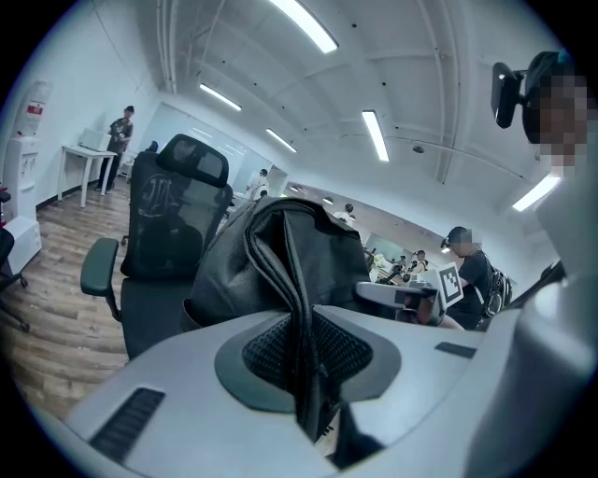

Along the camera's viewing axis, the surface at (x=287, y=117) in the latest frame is 11.7 feet out.
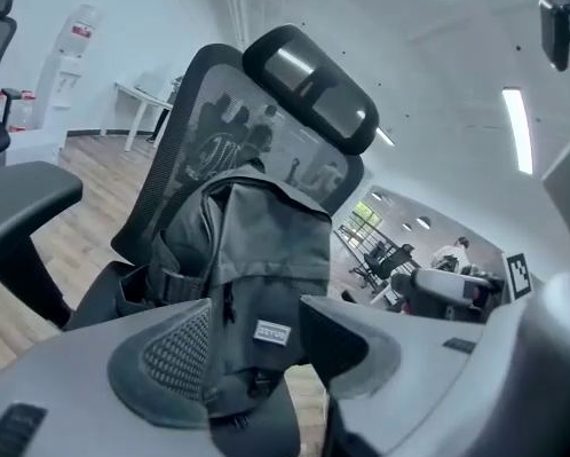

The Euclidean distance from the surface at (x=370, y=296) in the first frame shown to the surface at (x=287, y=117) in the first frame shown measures 16.9 feet.
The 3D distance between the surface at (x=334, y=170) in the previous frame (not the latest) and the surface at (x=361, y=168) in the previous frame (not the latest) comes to 2.8 feet.
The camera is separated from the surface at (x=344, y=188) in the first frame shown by 13.1 feet.
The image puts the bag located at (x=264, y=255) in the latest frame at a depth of 0.8 feet.
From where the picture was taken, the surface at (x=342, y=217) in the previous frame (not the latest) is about 9.1 feet away.
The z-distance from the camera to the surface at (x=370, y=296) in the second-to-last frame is 0.6 feet.
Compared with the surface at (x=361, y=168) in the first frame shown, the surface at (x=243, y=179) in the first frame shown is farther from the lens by 2.9 feet.
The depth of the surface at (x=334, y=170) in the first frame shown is 13.8 feet.
